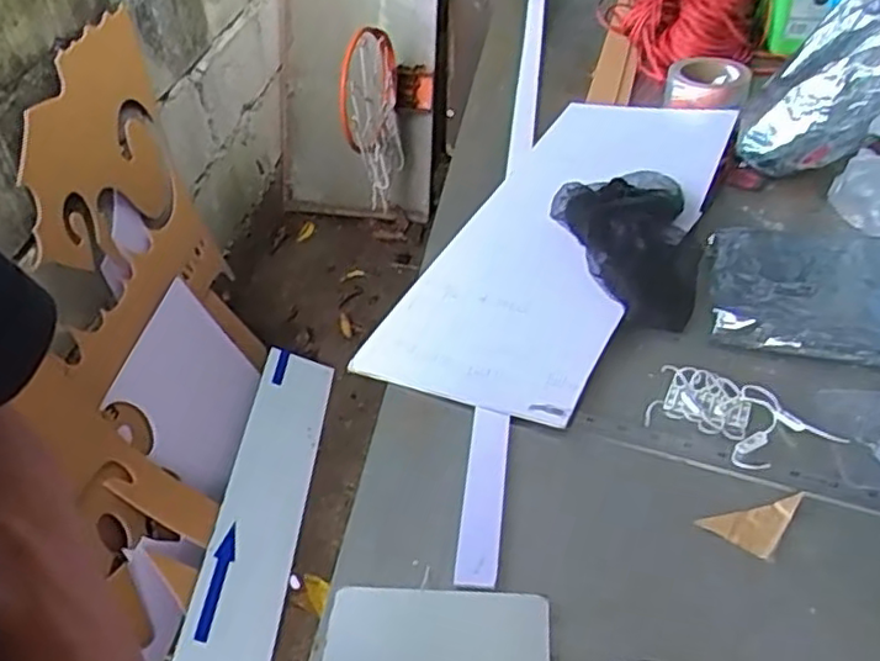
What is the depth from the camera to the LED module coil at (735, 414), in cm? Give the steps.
Edge pixels: (665, 365), (845, 444)
True span parallel to the image plane ≈ 15.1 cm
Span in the image = sqrt((845 - 665)^2 + (444 - 365)^2) = 197 px
Focal length ≈ 770 px
Depth = focal length * true span / span in the image = 770 * 15.1 / 197 = 59.0 cm
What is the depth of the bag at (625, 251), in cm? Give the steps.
Edge pixels: (576, 182), (680, 332)
True span parallel to the image plane ≈ 17.8 cm
Span in the image = sqrt((680 - 576)^2 + (332 - 182)^2) = 183 px
Depth = focal length * true span / span in the image = 770 * 17.8 / 183 = 74.9 cm
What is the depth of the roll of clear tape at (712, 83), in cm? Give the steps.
Edge pixels: (665, 83), (751, 83)
True span parallel to the image plane ≈ 11.3 cm
Span in the image = 751 - 665 = 86 px
Depth = focal length * true span / span in the image = 770 * 11.3 / 86 = 101.2 cm
